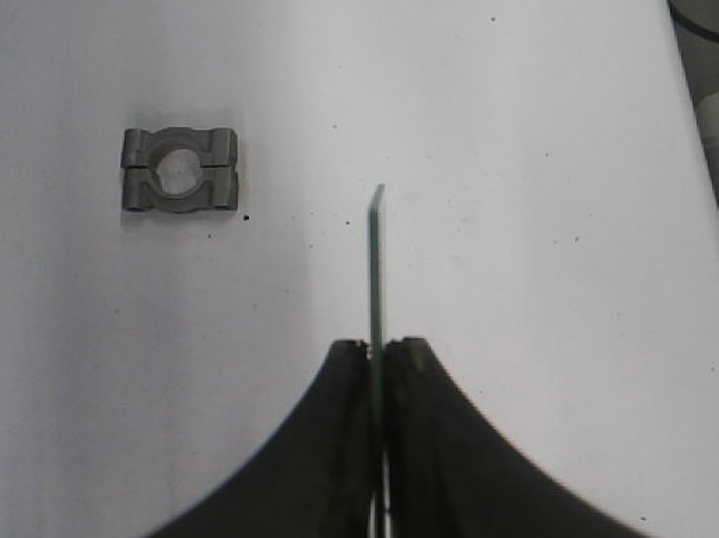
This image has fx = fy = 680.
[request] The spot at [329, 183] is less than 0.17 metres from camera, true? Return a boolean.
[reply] False
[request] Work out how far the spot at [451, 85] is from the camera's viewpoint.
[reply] 0.322 metres
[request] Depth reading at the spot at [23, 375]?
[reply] 0.320 metres
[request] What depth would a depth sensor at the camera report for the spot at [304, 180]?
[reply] 0.322 metres
